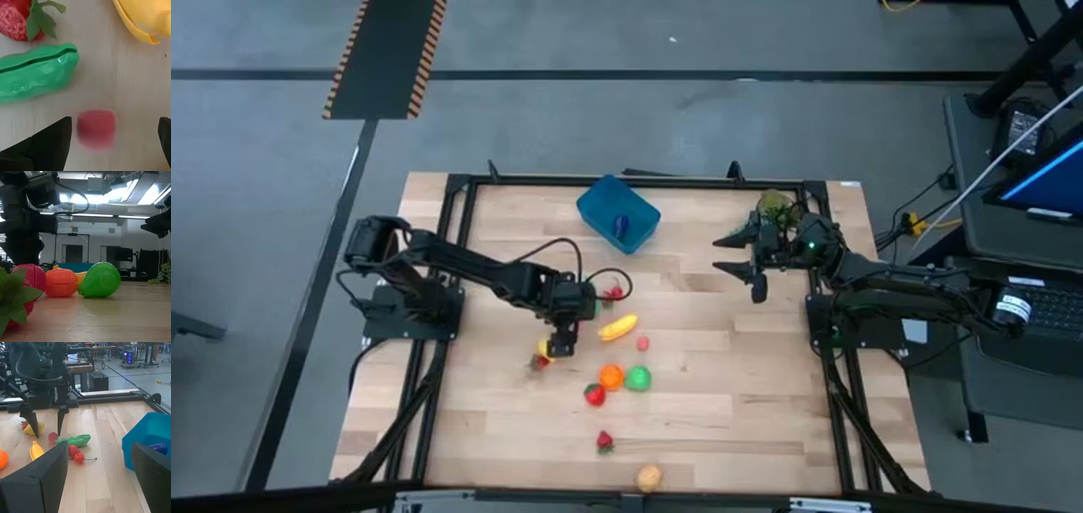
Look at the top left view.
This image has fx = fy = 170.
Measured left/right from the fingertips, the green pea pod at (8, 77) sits 6 cm left.
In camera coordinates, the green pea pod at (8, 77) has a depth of 10 cm.
